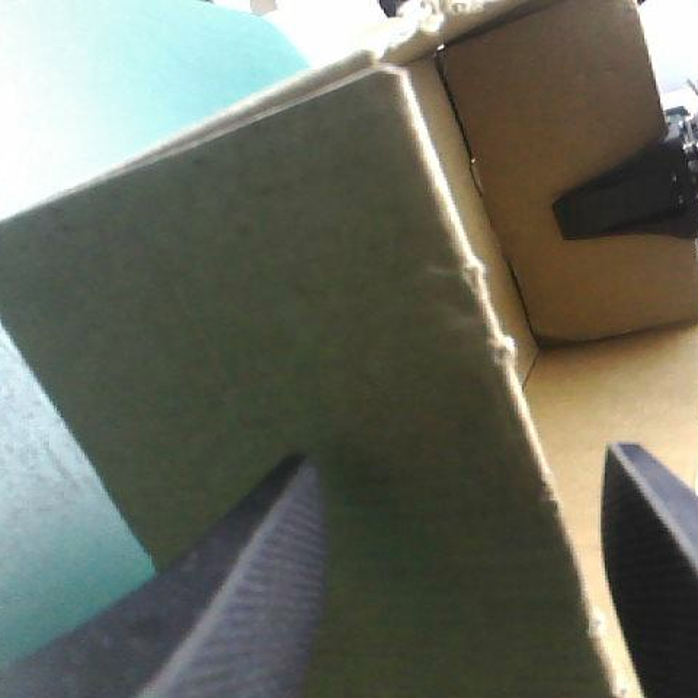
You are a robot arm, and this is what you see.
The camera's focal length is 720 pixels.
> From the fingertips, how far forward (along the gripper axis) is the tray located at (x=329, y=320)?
Looks like 7 mm.
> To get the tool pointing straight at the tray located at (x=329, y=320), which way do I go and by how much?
22 mm to the left and 30 mm up, then it's aligned.
